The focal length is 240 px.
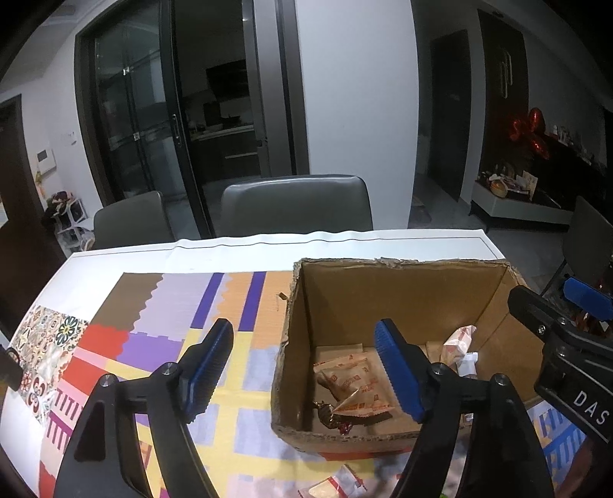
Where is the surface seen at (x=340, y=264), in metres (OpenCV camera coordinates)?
(0.033, 0.003, 0.209)

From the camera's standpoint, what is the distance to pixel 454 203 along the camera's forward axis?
7.415 feet

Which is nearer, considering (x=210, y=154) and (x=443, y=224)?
(x=443, y=224)

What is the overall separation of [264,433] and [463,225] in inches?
93.06

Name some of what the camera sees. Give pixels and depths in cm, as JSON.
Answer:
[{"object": "open brown cardboard box", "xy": [402, 299], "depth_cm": 22.6}, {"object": "multicoloured patterned table mat", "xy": [153, 330], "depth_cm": 34.1}, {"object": "red-and-gold foil twist candy", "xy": [332, 416], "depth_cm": 21.8}]

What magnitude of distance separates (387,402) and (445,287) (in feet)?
0.444

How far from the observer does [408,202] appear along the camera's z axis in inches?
50.28

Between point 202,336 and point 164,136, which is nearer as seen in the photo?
point 202,336

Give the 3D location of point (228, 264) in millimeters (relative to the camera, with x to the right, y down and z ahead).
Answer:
(-157, 7, 476)

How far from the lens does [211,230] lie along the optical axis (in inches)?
62.57

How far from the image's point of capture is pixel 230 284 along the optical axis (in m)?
0.425

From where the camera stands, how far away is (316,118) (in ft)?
3.330

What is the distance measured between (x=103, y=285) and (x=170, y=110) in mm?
1131

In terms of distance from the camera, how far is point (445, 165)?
2.450 metres

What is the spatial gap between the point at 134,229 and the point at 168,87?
0.967 meters

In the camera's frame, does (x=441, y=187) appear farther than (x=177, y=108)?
Yes

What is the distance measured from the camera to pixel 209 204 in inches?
99.74

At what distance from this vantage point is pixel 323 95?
36.81 inches
